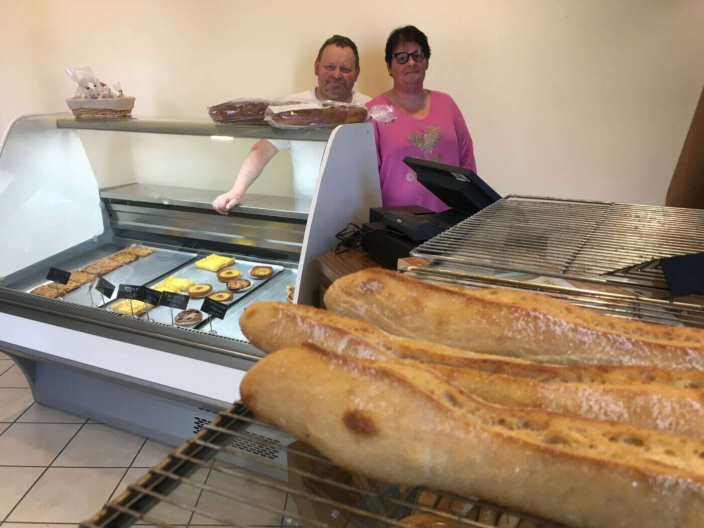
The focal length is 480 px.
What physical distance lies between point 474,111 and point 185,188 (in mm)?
2235

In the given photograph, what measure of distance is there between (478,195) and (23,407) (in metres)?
3.06

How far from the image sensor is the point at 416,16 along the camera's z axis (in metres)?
3.55

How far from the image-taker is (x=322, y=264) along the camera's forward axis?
78.1 inches

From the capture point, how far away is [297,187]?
7.92 feet

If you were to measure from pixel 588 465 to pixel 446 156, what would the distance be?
2.89 m

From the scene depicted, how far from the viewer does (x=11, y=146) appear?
2.58 meters

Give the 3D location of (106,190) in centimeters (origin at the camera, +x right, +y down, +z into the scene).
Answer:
(-147, -44, 288)

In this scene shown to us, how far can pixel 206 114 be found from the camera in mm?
4121

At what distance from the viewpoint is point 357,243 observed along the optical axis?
6.97 feet

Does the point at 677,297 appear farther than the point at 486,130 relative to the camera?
No

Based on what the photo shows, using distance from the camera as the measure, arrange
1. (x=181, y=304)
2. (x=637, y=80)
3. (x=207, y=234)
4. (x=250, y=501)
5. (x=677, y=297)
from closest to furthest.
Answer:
1. (x=250, y=501)
2. (x=677, y=297)
3. (x=181, y=304)
4. (x=207, y=234)
5. (x=637, y=80)

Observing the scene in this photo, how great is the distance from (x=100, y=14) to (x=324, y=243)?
350cm

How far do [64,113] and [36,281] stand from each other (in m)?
1.03

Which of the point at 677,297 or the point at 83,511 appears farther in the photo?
the point at 83,511

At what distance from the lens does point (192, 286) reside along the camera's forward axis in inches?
99.3

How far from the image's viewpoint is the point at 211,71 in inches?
159

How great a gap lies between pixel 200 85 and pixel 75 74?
156 cm

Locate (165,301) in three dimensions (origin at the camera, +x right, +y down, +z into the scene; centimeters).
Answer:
(-84, 17, 216)

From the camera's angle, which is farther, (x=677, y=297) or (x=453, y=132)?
(x=453, y=132)

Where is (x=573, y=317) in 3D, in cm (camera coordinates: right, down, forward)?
(32, 8, 70)

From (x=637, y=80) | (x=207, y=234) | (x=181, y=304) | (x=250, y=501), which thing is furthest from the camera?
(x=637, y=80)

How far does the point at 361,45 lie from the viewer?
372cm
